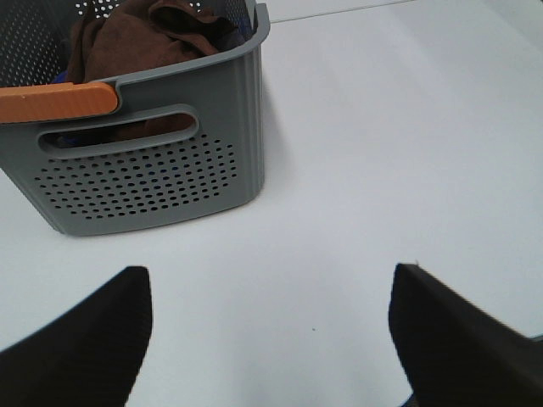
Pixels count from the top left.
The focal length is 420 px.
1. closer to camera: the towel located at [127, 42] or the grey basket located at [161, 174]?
the grey basket
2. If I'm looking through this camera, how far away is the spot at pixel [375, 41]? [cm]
65.4 cm
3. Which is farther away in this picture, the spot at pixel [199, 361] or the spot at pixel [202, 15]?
the spot at pixel [202, 15]
